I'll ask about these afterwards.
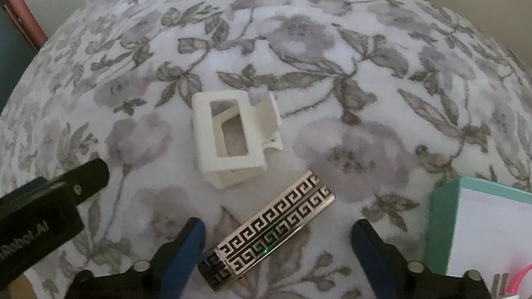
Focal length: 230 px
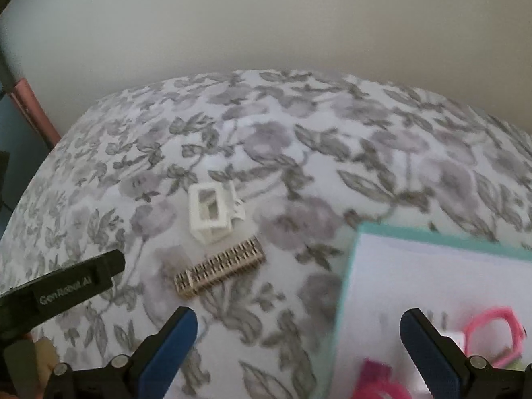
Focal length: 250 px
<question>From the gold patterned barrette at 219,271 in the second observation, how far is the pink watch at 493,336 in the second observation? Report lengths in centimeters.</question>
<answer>23.7</answer>
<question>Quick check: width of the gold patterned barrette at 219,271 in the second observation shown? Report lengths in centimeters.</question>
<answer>2.2</answer>
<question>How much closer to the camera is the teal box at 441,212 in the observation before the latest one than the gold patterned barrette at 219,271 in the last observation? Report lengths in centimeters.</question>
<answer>8.7</answer>
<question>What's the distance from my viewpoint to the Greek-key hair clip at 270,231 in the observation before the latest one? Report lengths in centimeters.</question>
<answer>11.1</answer>
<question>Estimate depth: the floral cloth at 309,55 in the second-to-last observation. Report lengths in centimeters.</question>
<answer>16.6</answer>
